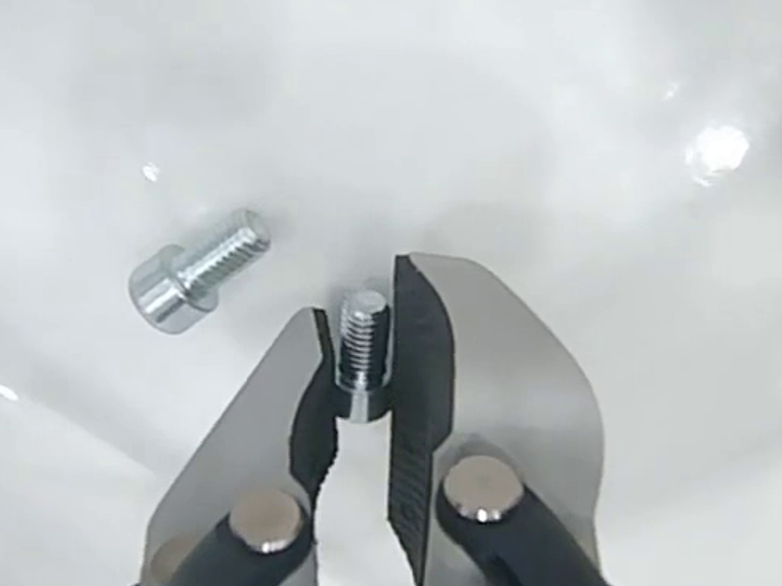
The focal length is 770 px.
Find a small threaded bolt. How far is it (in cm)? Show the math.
Location: (365, 309)
Opposite edges: (362, 422), (365, 287)
Apparent size = sqrt((365 - 362)^2 + (422 - 287)^2) = 135 px
Physical size ≈ 2.2 cm
Depth = focal length * physical size / apparent size = 770 * 2.2 / 135 = 12.5 cm
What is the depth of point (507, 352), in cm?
10.0
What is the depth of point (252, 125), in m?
0.113
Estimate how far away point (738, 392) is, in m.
0.139
